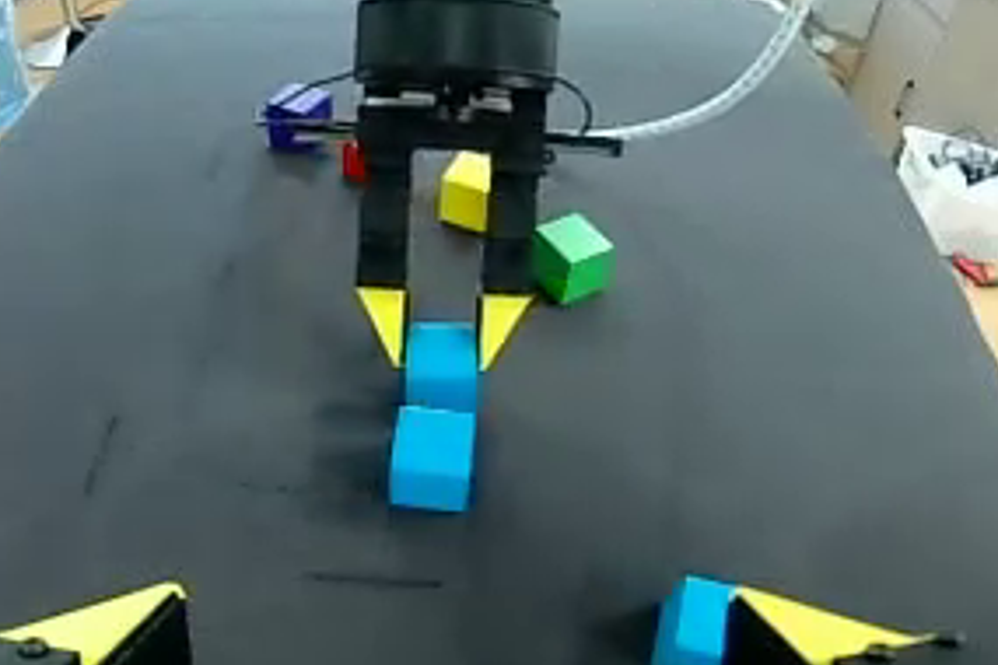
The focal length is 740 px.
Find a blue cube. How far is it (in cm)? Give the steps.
Position in the image: (432, 453)
Edge pixels: (427, 509), (436, 412)
Size in the image = √((436 - 427)² + (509 - 412)²) = 97 px
Physical size ≈ 3.9 cm
Distance = focal length · physical size / size in the image = 740 · 3.9 / 97 = 29.8 cm
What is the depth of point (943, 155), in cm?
164.6
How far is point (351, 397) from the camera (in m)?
0.331
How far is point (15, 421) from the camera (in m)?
0.303
